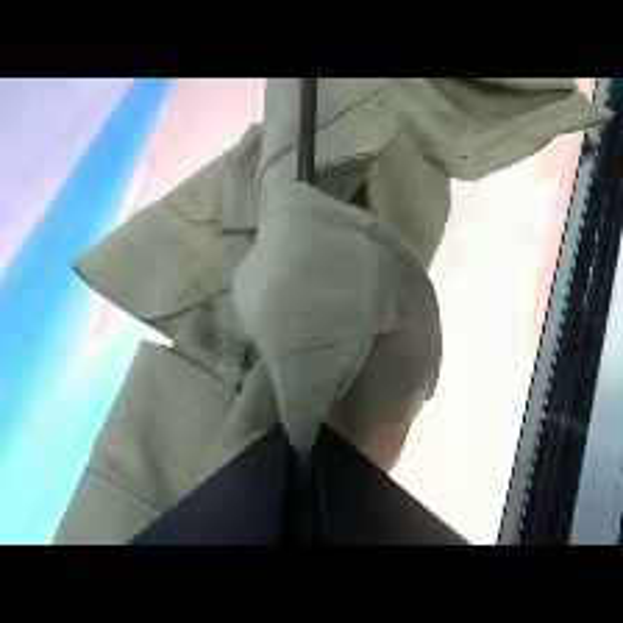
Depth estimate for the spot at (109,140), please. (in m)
About 0.565 m.
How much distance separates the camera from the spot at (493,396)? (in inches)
About 18.1 in.
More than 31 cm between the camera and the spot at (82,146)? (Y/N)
Y.
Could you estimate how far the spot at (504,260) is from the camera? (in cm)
About 51.3 cm.
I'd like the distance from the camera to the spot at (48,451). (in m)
About 0.444 m.
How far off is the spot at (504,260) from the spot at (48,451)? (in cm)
About 35.8 cm.
